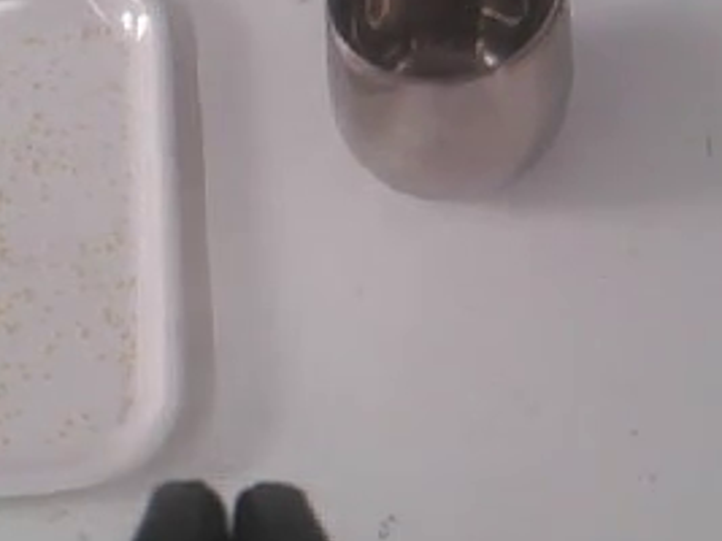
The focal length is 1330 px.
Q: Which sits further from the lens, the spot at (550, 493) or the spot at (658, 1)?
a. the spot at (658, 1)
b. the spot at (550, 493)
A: a. the spot at (658, 1)
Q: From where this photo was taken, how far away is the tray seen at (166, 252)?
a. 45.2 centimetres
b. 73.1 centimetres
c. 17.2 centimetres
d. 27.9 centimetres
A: a. 45.2 centimetres
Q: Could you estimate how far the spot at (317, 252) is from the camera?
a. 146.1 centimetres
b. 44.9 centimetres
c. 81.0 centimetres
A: b. 44.9 centimetres
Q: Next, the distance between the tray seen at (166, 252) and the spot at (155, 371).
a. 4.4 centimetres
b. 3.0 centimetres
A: a. 4.4 centimetres
